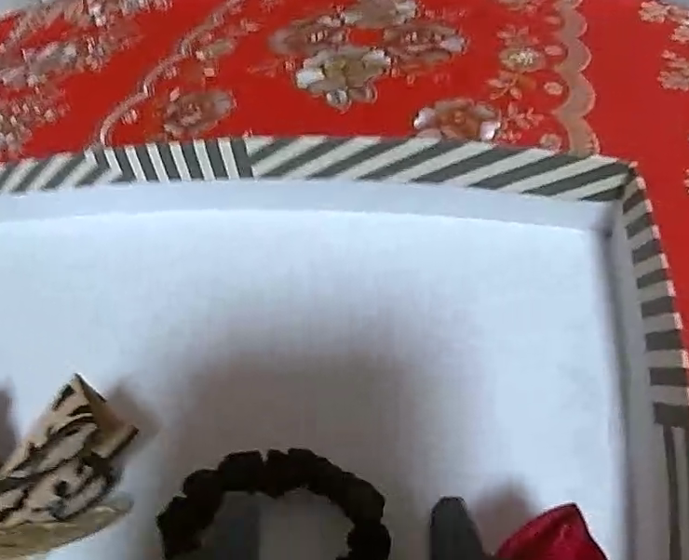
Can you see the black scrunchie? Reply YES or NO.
YES
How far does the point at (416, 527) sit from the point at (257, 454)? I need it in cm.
5.0 cm
